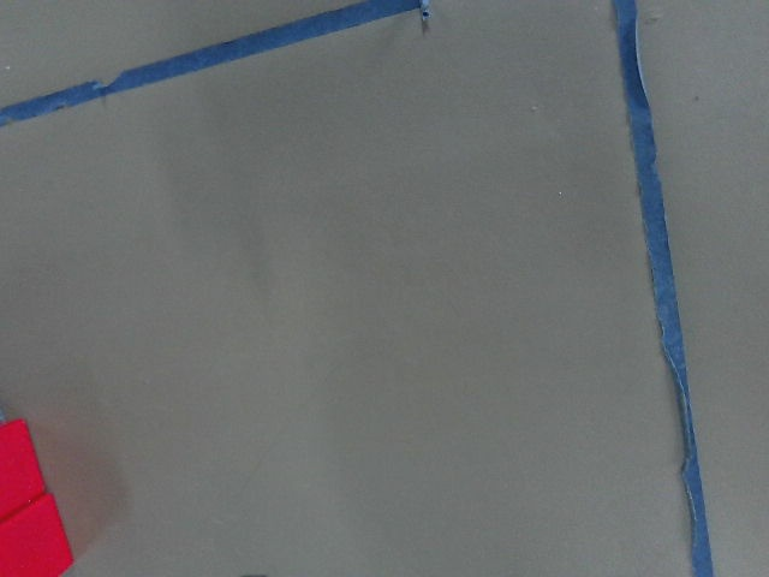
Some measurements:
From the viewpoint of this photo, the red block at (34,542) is 13.1 in away.
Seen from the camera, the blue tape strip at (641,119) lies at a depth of 10.3 in.
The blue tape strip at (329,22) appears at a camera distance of 11.0 in.
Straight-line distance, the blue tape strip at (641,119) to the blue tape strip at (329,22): 6.3 in.
